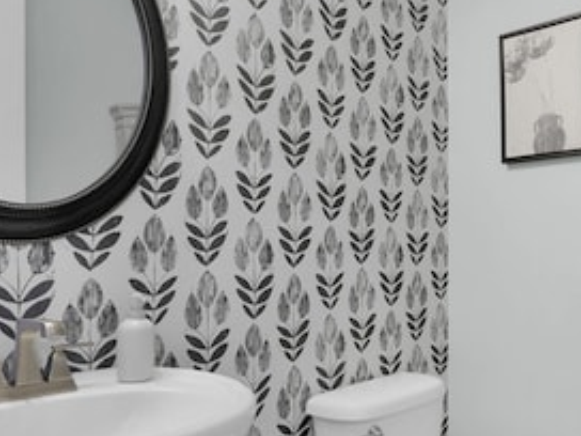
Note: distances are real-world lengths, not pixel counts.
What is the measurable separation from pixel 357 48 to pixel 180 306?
97cm

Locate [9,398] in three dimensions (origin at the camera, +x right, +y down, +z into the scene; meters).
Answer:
(-0.47, 0.32, 1.22)

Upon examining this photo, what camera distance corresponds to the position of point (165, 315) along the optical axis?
5.04ft

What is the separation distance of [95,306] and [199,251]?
0.89ft

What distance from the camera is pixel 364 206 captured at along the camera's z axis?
195cm

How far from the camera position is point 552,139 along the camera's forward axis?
72.8 inches

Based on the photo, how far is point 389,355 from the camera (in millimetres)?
1988

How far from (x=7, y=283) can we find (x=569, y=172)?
59.3 inches

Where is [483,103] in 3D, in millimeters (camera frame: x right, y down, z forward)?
(687, -406, 2104)

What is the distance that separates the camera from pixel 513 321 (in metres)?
1.95

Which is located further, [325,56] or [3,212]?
[325,56]

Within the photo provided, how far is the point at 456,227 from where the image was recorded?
2177 millimetres

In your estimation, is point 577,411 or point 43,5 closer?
point 43,5

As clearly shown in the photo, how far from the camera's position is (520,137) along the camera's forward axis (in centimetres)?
195

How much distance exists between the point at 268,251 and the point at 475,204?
2.67ft

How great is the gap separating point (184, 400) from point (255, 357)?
47 centimetres

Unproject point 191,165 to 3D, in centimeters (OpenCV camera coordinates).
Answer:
(-22, -12, 160)

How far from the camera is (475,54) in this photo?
6.99 feet

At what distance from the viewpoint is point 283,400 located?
1736mm

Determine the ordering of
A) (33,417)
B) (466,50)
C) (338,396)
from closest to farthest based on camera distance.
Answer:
(33,417) → (338,396) → (466,50)

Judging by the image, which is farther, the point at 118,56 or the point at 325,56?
the point at 325,56

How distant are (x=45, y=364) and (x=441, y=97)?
5.00 feet

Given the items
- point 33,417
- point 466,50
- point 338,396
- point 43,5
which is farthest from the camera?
point 466,50
